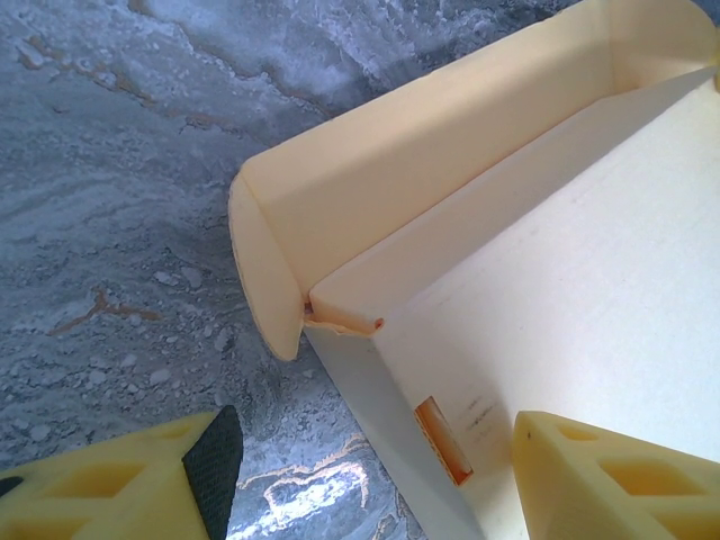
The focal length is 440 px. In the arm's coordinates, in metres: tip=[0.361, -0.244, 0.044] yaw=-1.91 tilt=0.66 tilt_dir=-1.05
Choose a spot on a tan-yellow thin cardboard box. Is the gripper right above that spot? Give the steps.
Tan-yellow thin cardboard box: pixel (540, 249)
Going straight down, the gripper lands at: (322, 403)
Gap right in the picture: about 0.033 m
Gap up in the picture: about 0.040 m
Picture right, in the arm's axes = (cos(yaw), sin(yaw)) = (cos(-1.91), sin(-1.91)) = (-0.333, -0.943)
Picture up, in the arm's axes = (-sin(yaw), cos(yaw)) = (0.943, -0.333)
Move = gap right * picture right + gap up * picture up = 0.033 * (-0.333, -0.943) + 0.040 * (0.943, -0.333) = (0.027, -0.044) m
Target = tip + move = (0.361, -0.244) + (0.027, -0.044) = (0.388, -0.288) m
Length of the move = sqrt(0.027^2 + (-0.044)^2) = 0.052 m
Lined up (within 0.02 m)? 0.052 >= 0.02, so no
